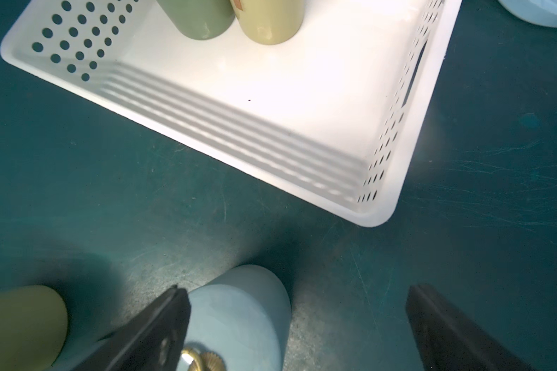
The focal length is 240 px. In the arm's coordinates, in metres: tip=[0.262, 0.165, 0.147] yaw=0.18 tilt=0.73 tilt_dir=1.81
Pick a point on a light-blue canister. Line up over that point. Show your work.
Light-blue canister: pixel (236, 317)
Spot straight below the gripper: (301, 267)
Error right in the picture ~ -0.037 m
Error up in the picture ~ -0.019 m
Picture right, in the arm's axes = (cos(yaw), sin(yaw)) = (cos(0.18), sin(0.18)) = (0.984, 0.179)
Picture up, in the arm's axes = (-sin(yaw), cos(yaw)) = (-0.179, 0.984)
Move = error right * picture right + error up * picture up = -0.037 * (0.984, 0.179) + (-0.019) * (-0.179, 0.984) = (-0.033, -0.025) m
Target = tip + move = (0.262, 0.165) + (-0.033, -0.025) = (0.229, 0.140) m
Distance to move = sqrt((-0.033)**2 + (-0.025)**2) = 0.041 m
Lined up before the move (within 0.02 m)? 0.041 >= 0.02, so no
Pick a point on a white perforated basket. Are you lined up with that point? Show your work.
White perforated basket: pixel (284, 89)
Spot straight below the gripper: (301, 267)
Error right in the picture ~ -0.019 m
Error up in the picture ~ 0.178 m
Picture right, in the arm's axes = (cos(yaw), sin(yaw)) = (cos(0.18), sin(0.18)) = (0.984, 0.179)
Picture up, in the arm's axes = (-sin(yaw), cos(yaw)) = (-0.179, 0.984)
Move = error right * picture right + error up * picture up = -0.019 * (0.984, 0.179) + 0.178 * (-0.179, 0.984) = (-0.051, 0.172) m
Target = tip + move = (0.262, 0.165) + (-0.051, 0.172) = (0.211, 0.337) m
Distance to move = sqrt((-0.051)**2 + 0.172**2) = 0.179 m
Lined up (within 0.02 m)? 0.179 >= 0.02, so no
